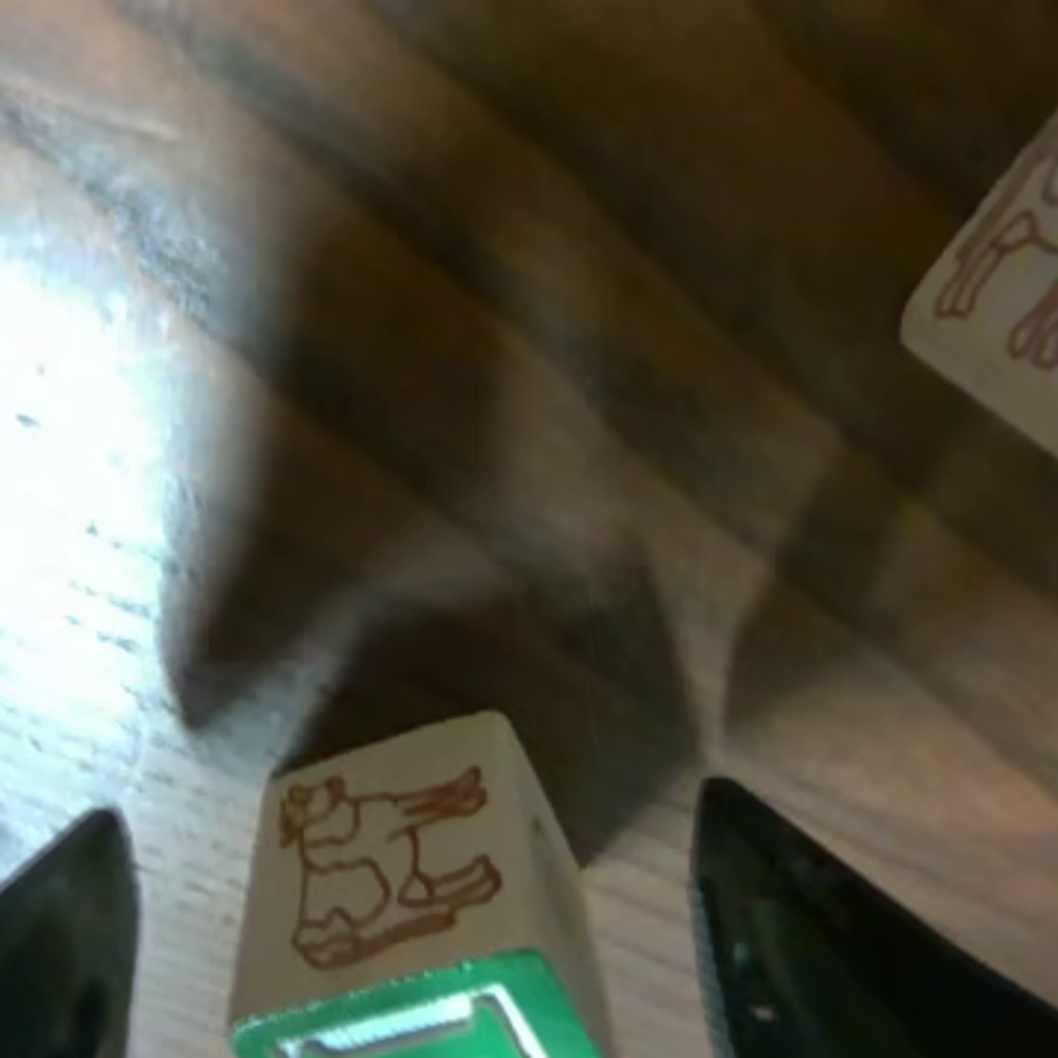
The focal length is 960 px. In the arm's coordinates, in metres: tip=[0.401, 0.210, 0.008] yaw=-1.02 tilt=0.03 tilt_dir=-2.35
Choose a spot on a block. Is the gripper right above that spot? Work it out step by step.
Block: at (414, 929)
Where the gripper would land: (386, 877)
Error right in the picture ≈ 0.003 m
Error up in the picture ≈ -0.001 m
Picture right, in the arm's axes = (cos(yaw), sin(yaw)) = (cos(-1.02), sin(-1.02)) = (0.523, -0.852)
Picture up, in the arm's axes = (-sin(yaw), cos(yaw)) = (0.852, 0.523)
Move = error right · picture right + error up · picture up = 0.003 · (0.523, -0.852) + (-0.001) · (0.852, 0.523) = (0.001, -0.003) m
Target = tip + move = (0.401, 0.210) + (0.001, -0.003) = (0.402, 0.207) m
Length of the move = √(0.001² + (-0.003)²) = 0.003 m
Lined up (within 0.02 m)? 0.003 < 0.02, so yes
